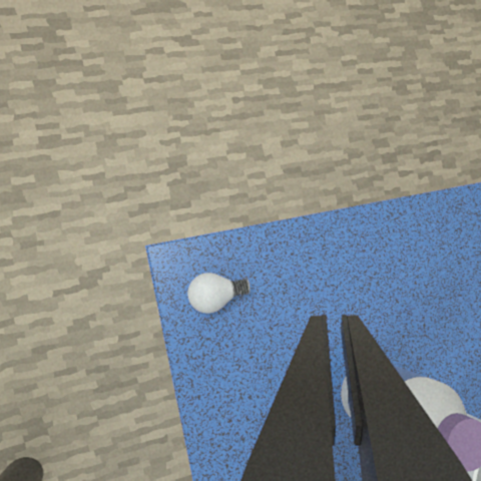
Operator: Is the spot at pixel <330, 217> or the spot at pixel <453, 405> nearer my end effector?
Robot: the spot at pixel <453, 405>
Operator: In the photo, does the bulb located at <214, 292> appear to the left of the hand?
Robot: yes
